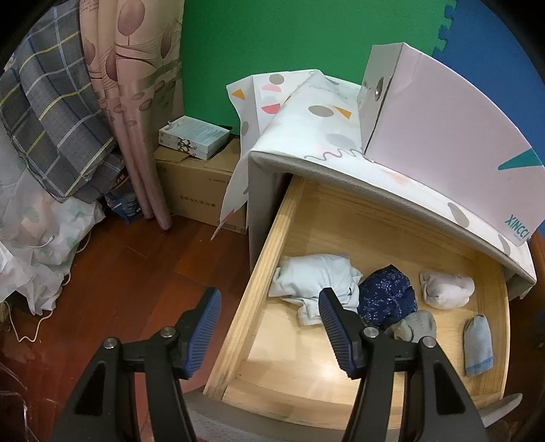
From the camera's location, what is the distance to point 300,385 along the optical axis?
17.9 cm

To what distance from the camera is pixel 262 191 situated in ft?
0.650

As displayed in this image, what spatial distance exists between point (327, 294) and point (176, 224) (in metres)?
0.641

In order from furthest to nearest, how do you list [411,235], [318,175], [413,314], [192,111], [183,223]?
[183,223] → [192,111] → [411,235] → [413,314] → [318,175]

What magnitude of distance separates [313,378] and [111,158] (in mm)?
648

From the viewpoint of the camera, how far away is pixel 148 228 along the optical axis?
0.628m

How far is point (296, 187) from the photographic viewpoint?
9.23 inches

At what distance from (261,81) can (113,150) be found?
426 millimetres

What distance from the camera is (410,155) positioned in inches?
5.60

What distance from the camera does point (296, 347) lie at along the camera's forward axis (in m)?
0.203

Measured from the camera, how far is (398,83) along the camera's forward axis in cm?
10.2

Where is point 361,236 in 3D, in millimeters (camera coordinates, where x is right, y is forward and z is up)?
(137, 290, -5)

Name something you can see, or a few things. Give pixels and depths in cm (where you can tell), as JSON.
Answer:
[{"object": "cardboard box", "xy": [201, 190], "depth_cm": 52.6}, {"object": "wooden drawer", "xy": [262, 272], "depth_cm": 17.3}, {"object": "white box marked XINCCI", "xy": [450, 143]}, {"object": "wooden floor", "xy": [136, 272], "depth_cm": 53.8}, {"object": "white roll", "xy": [446, 289]}]

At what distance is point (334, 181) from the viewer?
15.1 cm

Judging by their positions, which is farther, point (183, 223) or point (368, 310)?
point (183, 223)

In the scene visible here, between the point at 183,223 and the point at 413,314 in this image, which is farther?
the point at 183,223

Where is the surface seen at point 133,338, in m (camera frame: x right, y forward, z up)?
(-0.369, 0.427, -0.286)

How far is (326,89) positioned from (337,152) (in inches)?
7.66
